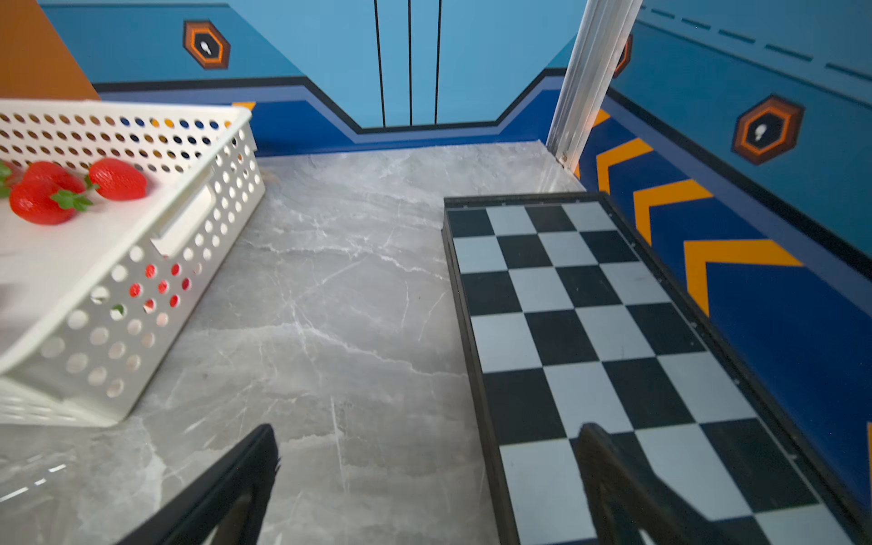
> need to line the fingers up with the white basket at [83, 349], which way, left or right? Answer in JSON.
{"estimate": "left"}
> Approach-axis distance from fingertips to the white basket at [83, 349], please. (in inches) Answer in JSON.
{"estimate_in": 2.4}
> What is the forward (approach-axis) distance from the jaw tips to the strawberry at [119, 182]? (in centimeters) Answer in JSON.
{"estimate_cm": 24.9}
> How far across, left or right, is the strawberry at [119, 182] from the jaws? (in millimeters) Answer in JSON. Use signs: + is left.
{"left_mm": 318}
